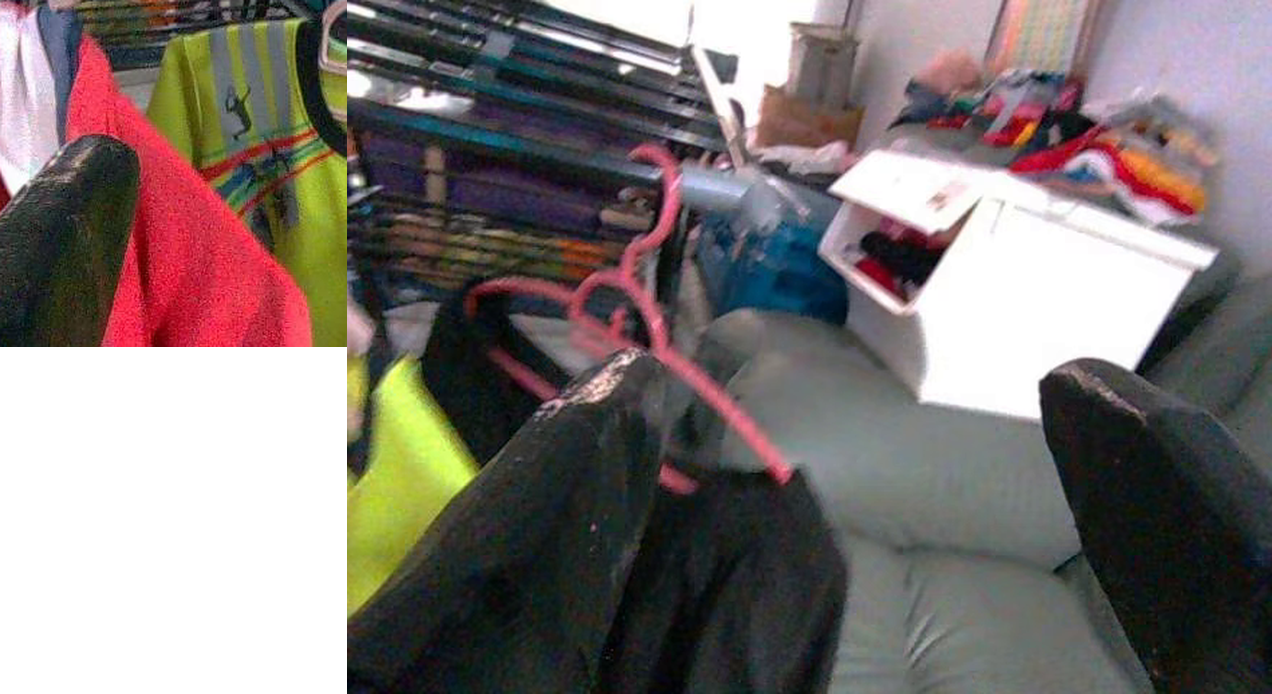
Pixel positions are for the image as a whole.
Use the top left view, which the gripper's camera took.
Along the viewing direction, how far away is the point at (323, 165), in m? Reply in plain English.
The point at (323, 165) appears at a camera distance of 0.423 metres.
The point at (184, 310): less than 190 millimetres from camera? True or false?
false
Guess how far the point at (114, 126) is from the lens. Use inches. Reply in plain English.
Seen from the camera, the point at (114, 126) lies at a depth of 13.3 inches.
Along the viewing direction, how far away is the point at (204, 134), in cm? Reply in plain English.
From where the picture was taken, the point at (204, 134) is about 48.5 centimetres away.
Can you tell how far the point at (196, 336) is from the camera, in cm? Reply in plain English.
From where the picture was taken, the point at (196, 336) is about 37.0 centimetres away.
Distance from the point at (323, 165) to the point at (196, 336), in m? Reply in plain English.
The actual distance between the point at (196, 336) and the point at (323, 165) is close to 0.163 metres.
